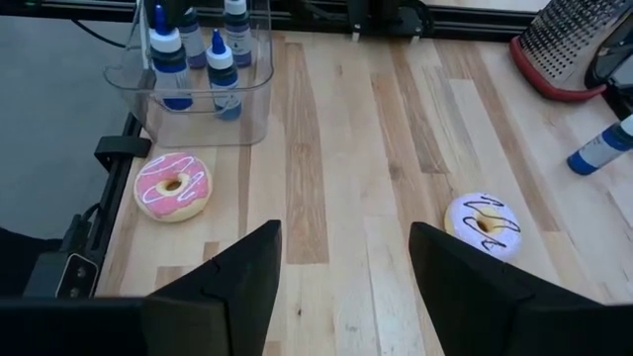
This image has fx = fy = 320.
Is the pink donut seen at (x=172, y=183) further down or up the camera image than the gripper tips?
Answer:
Up
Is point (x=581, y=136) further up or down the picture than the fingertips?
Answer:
Up
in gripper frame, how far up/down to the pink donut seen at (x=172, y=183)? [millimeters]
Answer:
Down 75 millimeters
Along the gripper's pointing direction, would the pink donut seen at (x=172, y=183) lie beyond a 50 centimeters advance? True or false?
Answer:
False
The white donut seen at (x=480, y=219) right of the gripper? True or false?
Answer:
True
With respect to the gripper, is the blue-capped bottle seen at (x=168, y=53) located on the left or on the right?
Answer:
Left
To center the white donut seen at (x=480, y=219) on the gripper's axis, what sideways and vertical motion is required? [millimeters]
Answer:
Right 176 millimeters, then down 113 millimeters
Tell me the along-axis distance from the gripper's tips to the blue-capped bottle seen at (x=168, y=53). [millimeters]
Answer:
271 millimeters
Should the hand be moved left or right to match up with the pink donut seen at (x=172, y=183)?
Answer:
Left
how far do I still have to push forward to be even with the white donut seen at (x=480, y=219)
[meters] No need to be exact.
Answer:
0.23 meters
